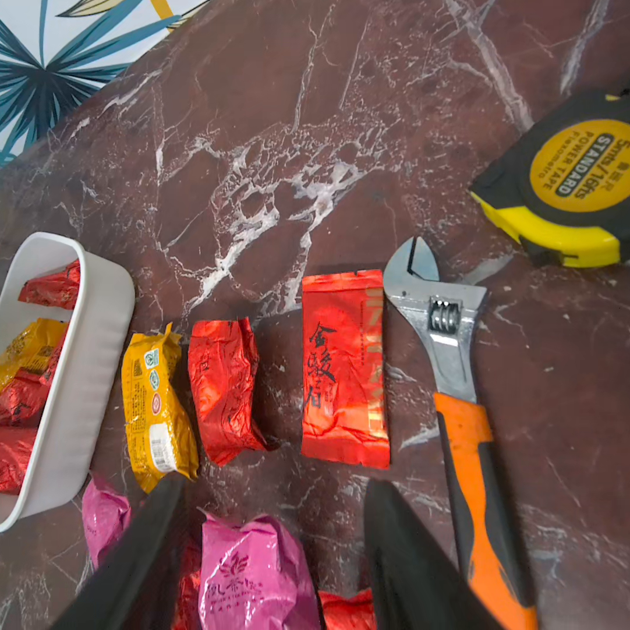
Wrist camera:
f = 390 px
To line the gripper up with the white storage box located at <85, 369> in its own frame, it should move 167mm left and 137mm down.
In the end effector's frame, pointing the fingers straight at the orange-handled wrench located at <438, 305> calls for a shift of 92mm right and 24mm down.
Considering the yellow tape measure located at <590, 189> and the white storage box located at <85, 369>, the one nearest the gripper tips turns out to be the yellow tape measure.
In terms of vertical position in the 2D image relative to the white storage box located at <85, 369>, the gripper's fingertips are further down.
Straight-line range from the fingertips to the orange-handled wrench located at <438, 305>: 159mm.
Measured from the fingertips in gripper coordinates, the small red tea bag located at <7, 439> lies 253mm left, 208mm down and 204mm forward.
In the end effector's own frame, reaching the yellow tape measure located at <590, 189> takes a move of 135mm right, 44mm up and 104mm forward.
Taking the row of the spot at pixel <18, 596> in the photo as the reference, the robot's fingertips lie above it.
